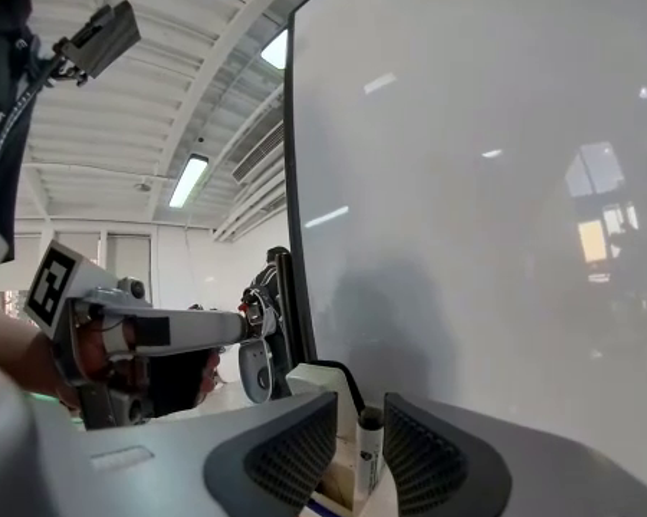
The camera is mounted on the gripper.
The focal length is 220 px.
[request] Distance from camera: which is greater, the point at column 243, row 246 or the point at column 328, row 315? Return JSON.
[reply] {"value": "point at column 243, row 246"}
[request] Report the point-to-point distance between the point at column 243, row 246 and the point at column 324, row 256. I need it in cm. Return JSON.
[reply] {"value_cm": 431.6}
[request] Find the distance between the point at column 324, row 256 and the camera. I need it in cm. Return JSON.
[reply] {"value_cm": 22.7}
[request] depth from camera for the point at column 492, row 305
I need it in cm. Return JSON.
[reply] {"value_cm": 11.5}
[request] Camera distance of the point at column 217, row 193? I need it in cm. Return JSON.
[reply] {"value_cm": 334.9}
